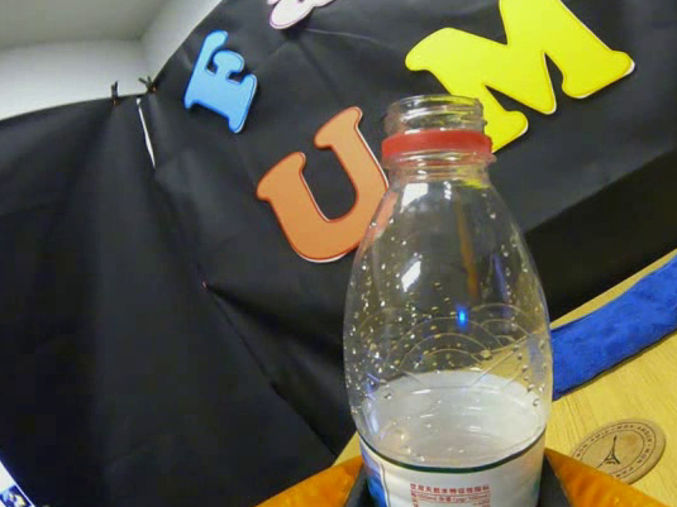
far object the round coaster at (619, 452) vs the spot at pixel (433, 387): round coaster at (619, 452)
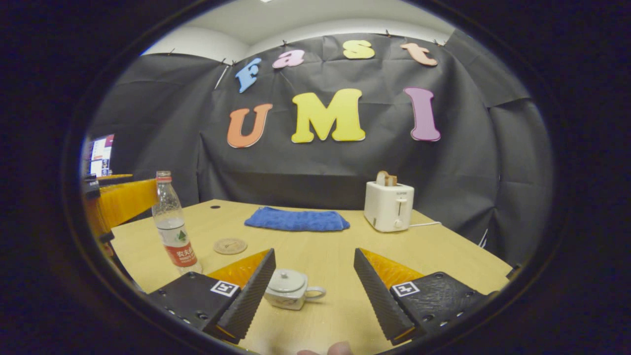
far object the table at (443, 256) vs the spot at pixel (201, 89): spot at pixel (201, 89)
